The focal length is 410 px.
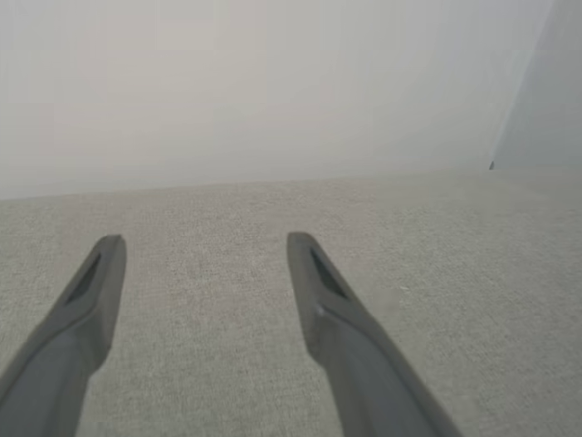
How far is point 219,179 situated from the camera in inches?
23.78

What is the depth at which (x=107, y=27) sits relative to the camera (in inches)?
17.24

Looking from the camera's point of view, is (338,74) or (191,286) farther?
(338,74)

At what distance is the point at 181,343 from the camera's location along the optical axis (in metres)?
0.228

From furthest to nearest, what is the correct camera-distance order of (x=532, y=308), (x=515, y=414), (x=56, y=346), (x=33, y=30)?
1. (x=33, y=30)
2. (x=532, y=308)
3. (x=515, y=414)
4. (x=56, y=346)

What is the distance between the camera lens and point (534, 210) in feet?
1.311

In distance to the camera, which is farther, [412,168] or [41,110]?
[412,168]

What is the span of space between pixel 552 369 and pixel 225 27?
0.455 m

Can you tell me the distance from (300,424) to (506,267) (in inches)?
7.67

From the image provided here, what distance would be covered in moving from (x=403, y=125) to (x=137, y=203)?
455mm

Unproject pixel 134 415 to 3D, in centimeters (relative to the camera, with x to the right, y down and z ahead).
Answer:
(-7.5, 9.5, 19.3)

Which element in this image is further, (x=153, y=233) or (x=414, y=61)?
(x=414, y=61)

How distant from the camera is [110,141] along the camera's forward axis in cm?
51.6

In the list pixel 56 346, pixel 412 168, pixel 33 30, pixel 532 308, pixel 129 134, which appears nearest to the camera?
pixel 56 346

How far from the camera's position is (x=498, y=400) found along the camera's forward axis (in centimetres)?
22.9

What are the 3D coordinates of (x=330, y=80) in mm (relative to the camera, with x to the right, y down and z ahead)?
(55, -196, 575)

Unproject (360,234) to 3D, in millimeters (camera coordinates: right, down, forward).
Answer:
(53, 12, 335)

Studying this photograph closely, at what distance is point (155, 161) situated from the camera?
0.554 m

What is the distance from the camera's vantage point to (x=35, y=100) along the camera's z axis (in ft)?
1.493

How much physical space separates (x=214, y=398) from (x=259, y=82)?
1.426 feet

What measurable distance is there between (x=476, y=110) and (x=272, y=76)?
1.138 ft

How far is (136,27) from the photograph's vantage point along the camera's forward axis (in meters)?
0.450

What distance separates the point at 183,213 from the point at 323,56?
33.0 cm
